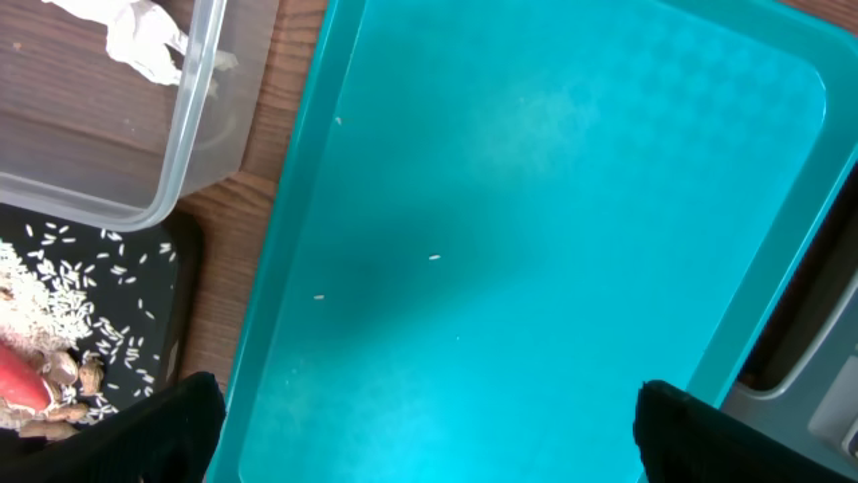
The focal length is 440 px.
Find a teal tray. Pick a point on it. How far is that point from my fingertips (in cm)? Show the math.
Where the fingertips would meet: pixel (425, 397), depth ≈ 9.5 cm
Teal tray: pixel (591, 146), depth ≈ 25.2 cm
Forward = object depth - fingertip depth = 25.2 - 9.5 = 15.7 cm
Right of the fingertips ≈ 9.5 cm
Down from the fingertips ≈ -8.9 cm
Straight-line distance = √(forward² + right² + down²) = √(15.7² + 9.5² + (-8.9)²) = 20.4 cm
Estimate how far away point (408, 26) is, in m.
0.234
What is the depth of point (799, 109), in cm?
25.1
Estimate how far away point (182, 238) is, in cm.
25.5
